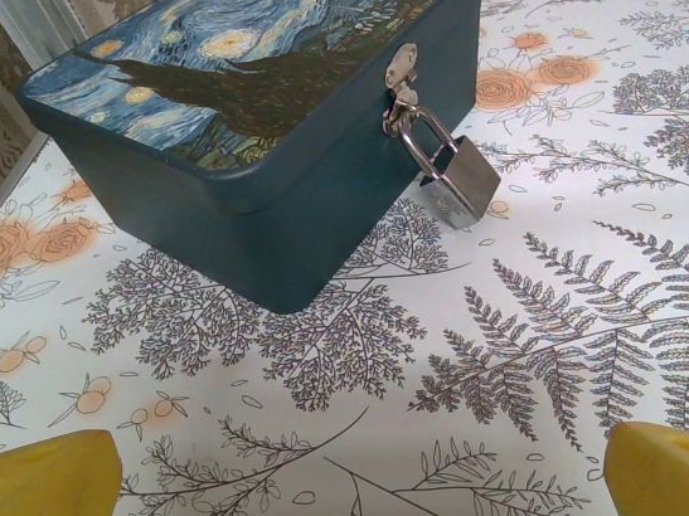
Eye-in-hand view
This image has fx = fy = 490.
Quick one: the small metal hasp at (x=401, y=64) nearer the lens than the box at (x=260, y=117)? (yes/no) No
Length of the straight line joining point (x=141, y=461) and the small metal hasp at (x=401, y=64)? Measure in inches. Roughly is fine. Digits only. 7
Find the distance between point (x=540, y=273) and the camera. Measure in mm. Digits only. 190
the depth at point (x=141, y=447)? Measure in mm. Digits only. 169
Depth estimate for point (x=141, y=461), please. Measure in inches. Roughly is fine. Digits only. 7
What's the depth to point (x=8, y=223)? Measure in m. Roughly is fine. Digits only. 0.26
